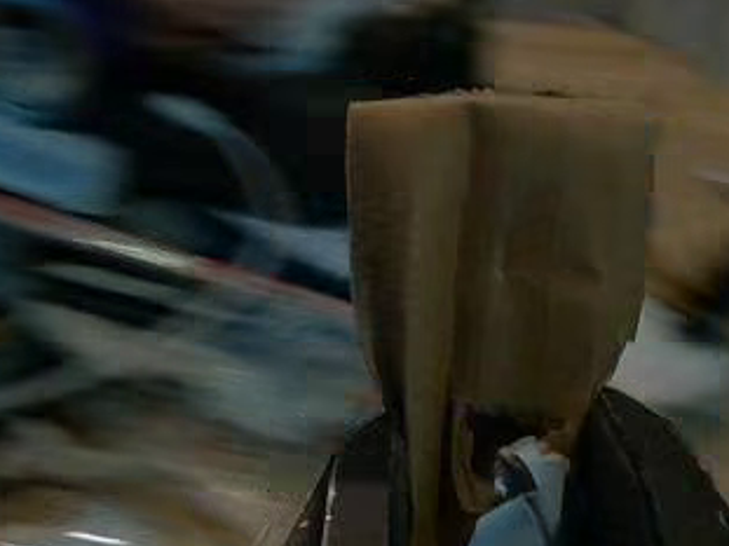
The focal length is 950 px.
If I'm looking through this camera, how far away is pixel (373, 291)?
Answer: The camera is 3.9 inches from pixel (373, 291).
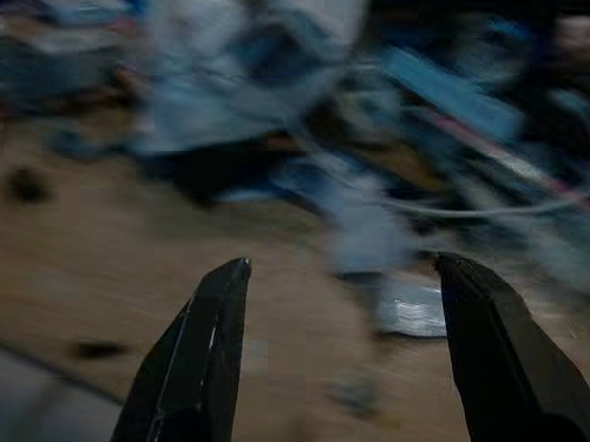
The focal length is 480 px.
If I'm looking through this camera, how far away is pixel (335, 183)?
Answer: The camera is 11.3 inches from pixel (335, 183).
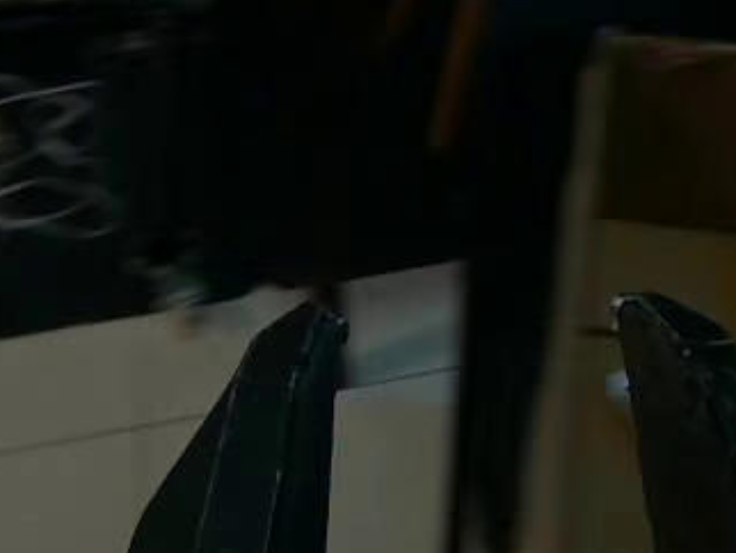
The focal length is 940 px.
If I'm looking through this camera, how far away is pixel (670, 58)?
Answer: The camera is 24.9 inches from pixel (670, 58).
